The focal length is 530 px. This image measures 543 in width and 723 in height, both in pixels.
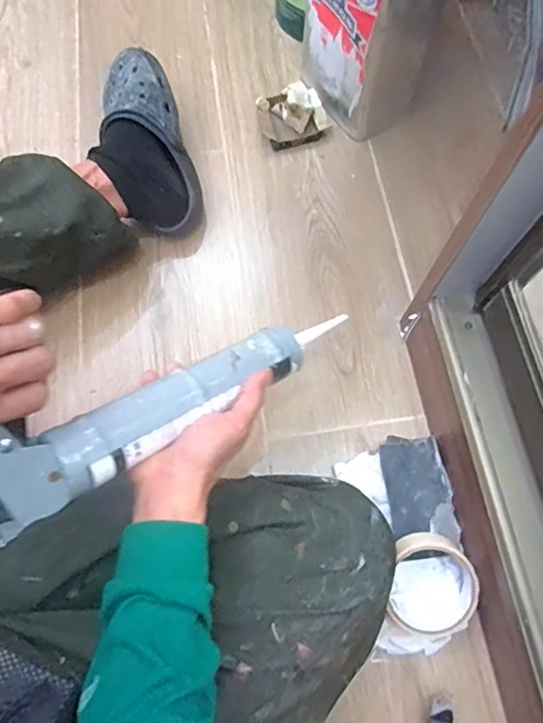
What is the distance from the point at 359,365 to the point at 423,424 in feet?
0.318

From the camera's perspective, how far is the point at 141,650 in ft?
1.165

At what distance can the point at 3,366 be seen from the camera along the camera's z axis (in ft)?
1.017

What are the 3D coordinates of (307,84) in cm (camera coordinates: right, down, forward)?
(5.2, -40.3, 74.1)

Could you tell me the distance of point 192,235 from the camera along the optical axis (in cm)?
66.3

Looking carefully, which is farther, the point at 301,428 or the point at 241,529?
the point at 301,428

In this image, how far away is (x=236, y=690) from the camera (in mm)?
395

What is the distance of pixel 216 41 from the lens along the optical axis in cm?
77.8

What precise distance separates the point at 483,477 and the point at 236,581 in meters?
0.242

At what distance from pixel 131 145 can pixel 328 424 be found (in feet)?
1.283

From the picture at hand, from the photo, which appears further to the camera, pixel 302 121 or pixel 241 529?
pixel 302 121

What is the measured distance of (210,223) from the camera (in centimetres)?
67.8

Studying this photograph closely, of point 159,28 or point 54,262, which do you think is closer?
point 54,262

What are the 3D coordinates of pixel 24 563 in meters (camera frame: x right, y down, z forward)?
(-0.218, 0.177, 0.472)

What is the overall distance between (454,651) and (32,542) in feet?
1.349

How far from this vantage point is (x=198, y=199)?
0.635m

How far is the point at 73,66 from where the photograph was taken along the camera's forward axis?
2.490ft

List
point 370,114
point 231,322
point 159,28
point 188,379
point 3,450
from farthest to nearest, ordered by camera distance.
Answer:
1. point 159,28
2. point 370,114
3. point 231,322
4. point 188,379
5. point 3,450

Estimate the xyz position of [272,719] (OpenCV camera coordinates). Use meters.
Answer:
(0.001, 0.261, 0.400)

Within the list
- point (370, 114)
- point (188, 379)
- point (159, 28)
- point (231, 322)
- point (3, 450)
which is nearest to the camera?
point (3, 450)

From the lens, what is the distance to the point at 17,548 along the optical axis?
0.476 m

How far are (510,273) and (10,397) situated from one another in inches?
15.59

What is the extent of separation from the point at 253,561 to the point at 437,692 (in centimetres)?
24.3
